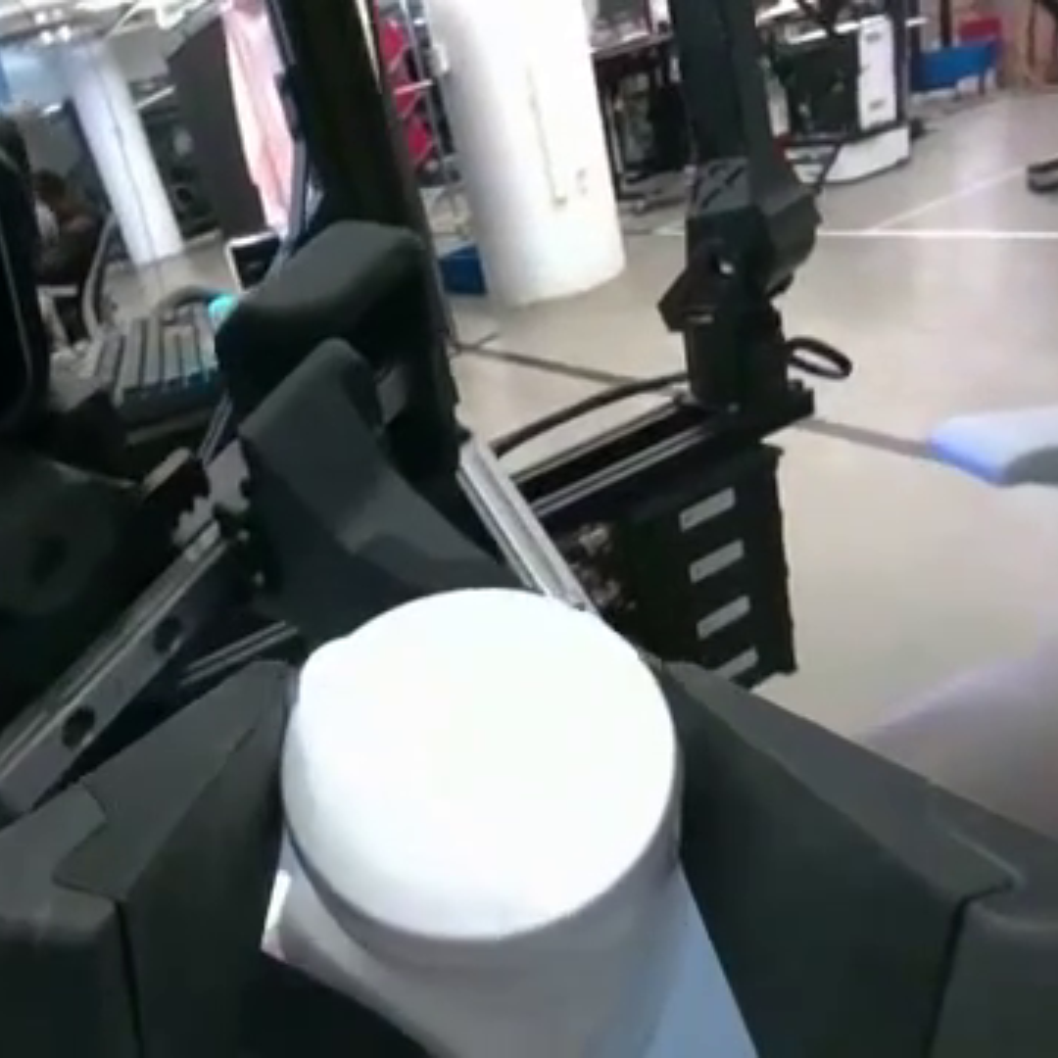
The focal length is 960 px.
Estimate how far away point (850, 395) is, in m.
2.626
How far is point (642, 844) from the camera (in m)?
0.087
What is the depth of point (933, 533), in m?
1.937
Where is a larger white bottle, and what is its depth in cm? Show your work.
Pixel: (486, 909)
Edge pixels: (289, 824), (677, 824)
Span in the image = 677 - 289 = 388 px
Real span ≈ 3.7 cm
Distance from the camera = focal length * real span / span in the image = 960 * 3.7 / 388 = 9.2 cm
